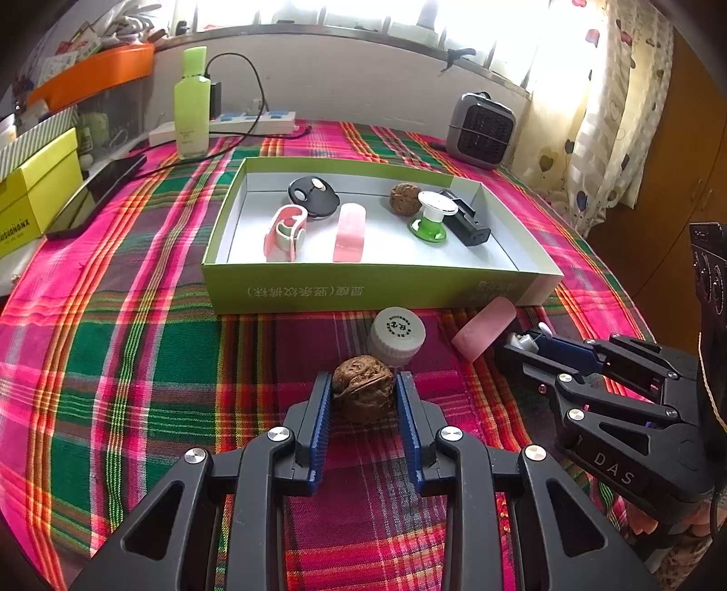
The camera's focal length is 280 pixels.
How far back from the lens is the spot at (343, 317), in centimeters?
15.6cm
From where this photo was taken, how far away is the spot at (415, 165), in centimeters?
35.0cm
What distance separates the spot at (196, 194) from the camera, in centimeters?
21.5cm
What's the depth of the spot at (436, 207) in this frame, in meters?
0.197m
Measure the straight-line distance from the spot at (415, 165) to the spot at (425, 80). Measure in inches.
14.0in
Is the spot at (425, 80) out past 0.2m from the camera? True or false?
true
